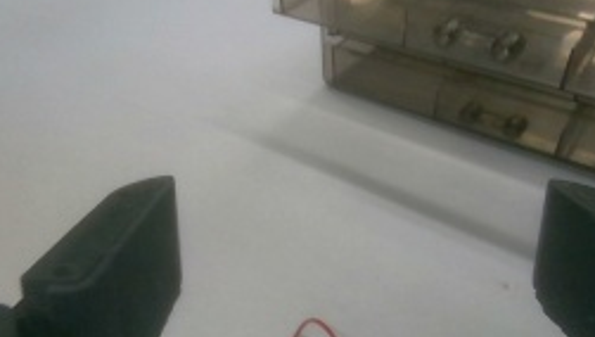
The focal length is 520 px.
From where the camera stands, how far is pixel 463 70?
0.281 metres

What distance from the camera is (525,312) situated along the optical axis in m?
0.213

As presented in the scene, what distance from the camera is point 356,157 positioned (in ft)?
0.967

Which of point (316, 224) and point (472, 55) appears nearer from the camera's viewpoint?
point (472, 55)

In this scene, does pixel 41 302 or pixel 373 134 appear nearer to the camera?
pixel 41 302

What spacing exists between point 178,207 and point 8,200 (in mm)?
98

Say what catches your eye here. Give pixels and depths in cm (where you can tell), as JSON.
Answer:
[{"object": "smoky clear drawer box", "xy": [567, 39]}, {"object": "white table", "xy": [46, 88], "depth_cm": 37.6}]

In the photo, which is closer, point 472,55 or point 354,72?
point 472,55

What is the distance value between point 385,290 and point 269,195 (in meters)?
0.084

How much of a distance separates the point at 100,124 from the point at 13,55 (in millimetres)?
140

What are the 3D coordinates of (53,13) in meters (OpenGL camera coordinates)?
(-0.222, 0.142, -0.475)

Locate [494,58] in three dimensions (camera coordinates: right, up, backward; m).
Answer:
(0.080, 0.045, -0.206)

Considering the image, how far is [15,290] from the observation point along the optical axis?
0.241 meters

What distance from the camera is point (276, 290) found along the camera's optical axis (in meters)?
0.232

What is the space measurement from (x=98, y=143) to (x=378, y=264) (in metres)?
0.191

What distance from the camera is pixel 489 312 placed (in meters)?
0.215

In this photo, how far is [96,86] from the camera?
374 millimetres

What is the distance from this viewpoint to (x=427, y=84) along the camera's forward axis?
30.0cm
